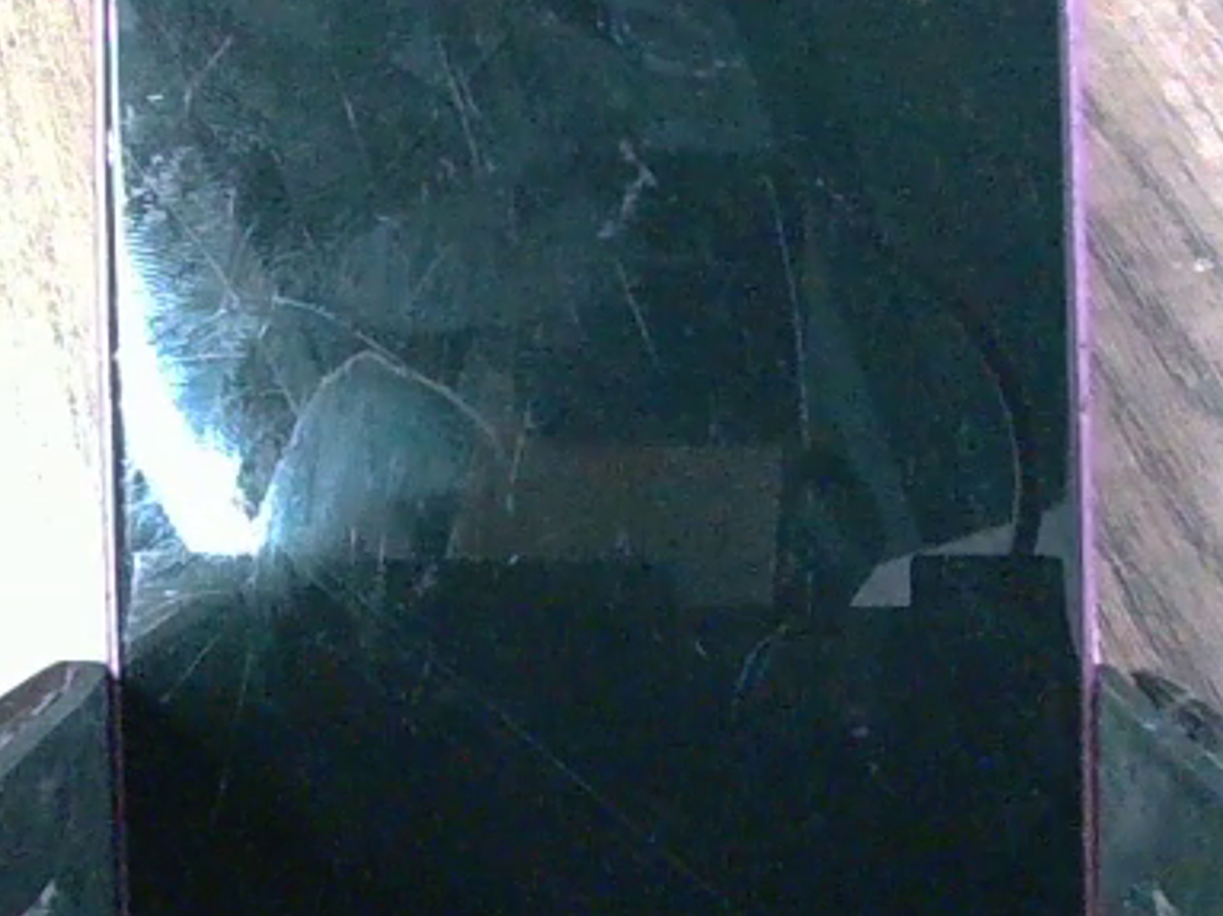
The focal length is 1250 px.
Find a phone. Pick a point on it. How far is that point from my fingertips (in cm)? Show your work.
Where the fingertips would meet: pixel (605, 746), depth ≈ 9.5 cm
Phone: pixel (608, 655), depth ≈ 8.5 cm
Forward = object depth − fingertip depth = 8.5 − 9.5 = -1.0 cm
Right of the fingertips ≈ 0.0 cm
Down from the fingertips ≈ -1.0 cm
Straight-line distance = √(forward² + right² + down²) = √((-1.0)² + 0.0² + (-1.0)²) = 1.4 cm
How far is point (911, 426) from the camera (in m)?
0.085
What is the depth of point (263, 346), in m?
0.087
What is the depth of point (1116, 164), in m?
0.147
